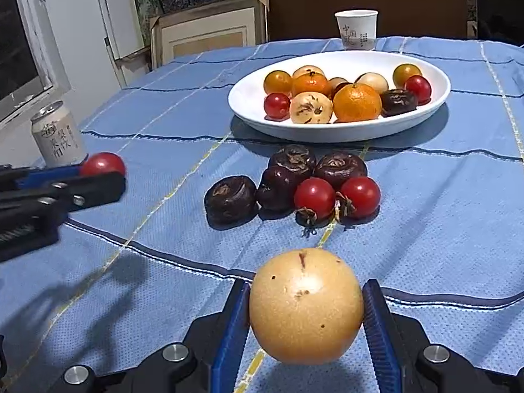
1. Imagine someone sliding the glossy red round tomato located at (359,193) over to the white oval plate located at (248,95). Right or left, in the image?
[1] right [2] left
2
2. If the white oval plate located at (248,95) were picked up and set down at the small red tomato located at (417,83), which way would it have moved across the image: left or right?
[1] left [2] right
2
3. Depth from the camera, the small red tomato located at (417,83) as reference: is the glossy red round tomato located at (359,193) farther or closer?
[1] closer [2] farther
1
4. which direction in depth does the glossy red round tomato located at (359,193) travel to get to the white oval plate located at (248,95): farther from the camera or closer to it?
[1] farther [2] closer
1
